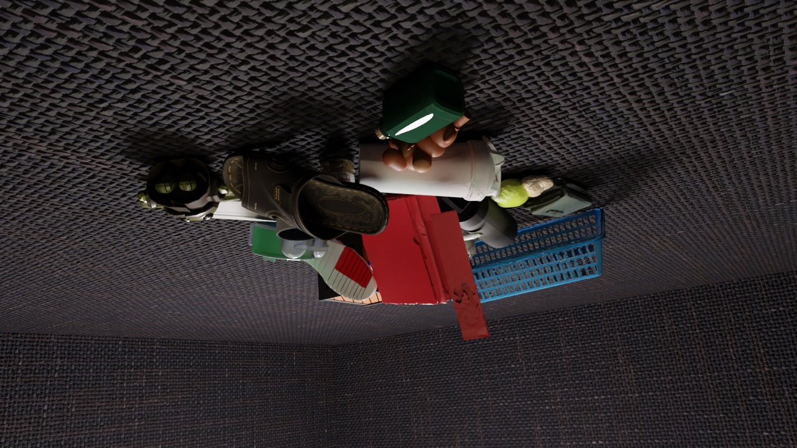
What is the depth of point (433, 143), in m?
0.750
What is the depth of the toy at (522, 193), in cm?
106.9
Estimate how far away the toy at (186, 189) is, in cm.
90.3
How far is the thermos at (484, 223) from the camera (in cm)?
114.4
